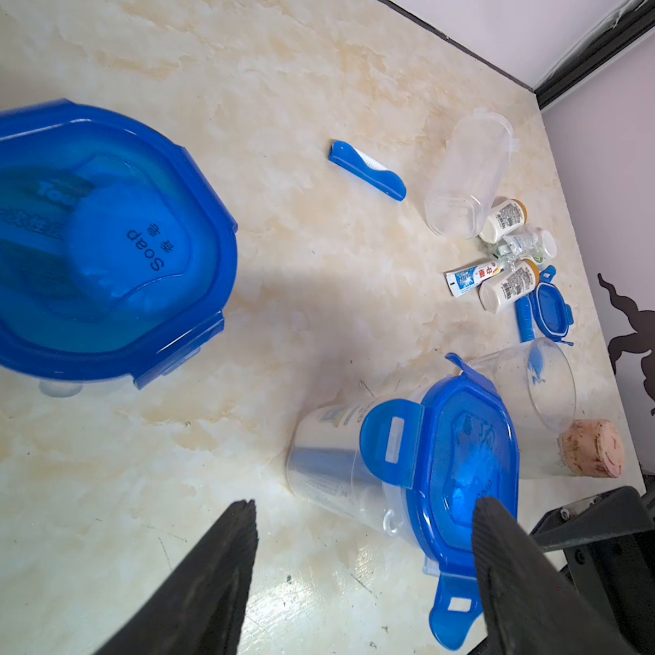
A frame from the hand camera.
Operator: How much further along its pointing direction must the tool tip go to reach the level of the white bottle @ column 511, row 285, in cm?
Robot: 37.2 cm
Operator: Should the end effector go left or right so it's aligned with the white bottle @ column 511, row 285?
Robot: right
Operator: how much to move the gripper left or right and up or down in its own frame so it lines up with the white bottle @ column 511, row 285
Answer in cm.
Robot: right: 19.2 cm, down: 9.3 cm
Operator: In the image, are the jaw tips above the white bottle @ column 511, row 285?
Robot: no
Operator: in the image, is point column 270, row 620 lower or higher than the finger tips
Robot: lower
